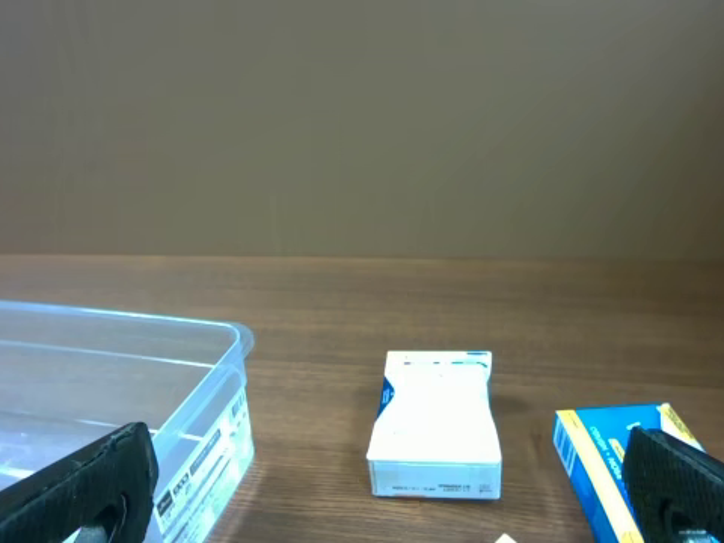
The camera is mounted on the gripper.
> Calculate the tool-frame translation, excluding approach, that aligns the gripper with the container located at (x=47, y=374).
To center the container located at (x=47, y=374) on the tool axis, the gripper moves 267 millimetres left and 151 millimetres down.
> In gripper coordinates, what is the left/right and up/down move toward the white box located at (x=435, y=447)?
To line the gripper up with the white box located at (x=435, y=447) in its own frame, it should move 18 millimetres right and 147 millimetres down.
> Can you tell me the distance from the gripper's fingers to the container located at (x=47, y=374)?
Measured at the fingertips, my distance to the container located at (x=47, y=374) is 380 millimetres.
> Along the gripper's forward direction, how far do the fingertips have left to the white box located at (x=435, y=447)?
In the pointing direction, the distance still to close between the jaws and the white box located at (x=435, y=447) is 150 millimetres.
